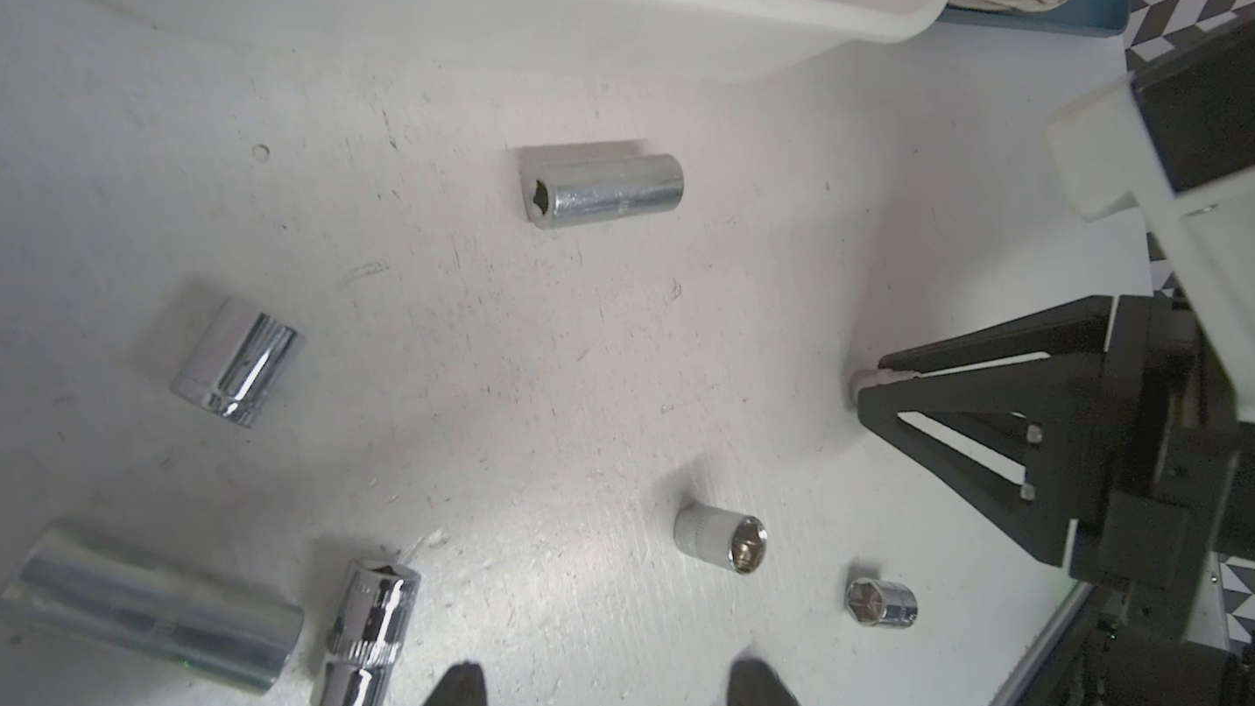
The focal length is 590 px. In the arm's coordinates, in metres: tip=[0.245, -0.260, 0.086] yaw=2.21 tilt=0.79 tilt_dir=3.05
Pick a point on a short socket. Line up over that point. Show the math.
Short socket: at (374, 614)
Going straight down, the gripper lands at: (423, 565)
Error right in the image ≈ -0.017 m
Error up in the image ≈ -0.004 m
Image right, in the arm's axes = (cos(yaw), sin(yaw)) = (cos(2.21), sin(2.21)) = (-0.597, 0.803)
Image up, in the arm's axes = (-sin(yaw), cos(yaw)) = (-0.803, -0.597)
Move = error right × image right + error up × image up = -0.017 × (-0.597, 0.803) + (-0.004) × (-0.803, -0.597) = (0.013, -0.011) m
New position = tip + move = (0.245, -0.260) + (0.013, -0.011) = (0.258, -0.271) m
Distance to move = √(0.013² + (-0.011)²) = 0.017 m
Lined up before the move (within 0.02 m)? 0.017 < 0.02, so yes
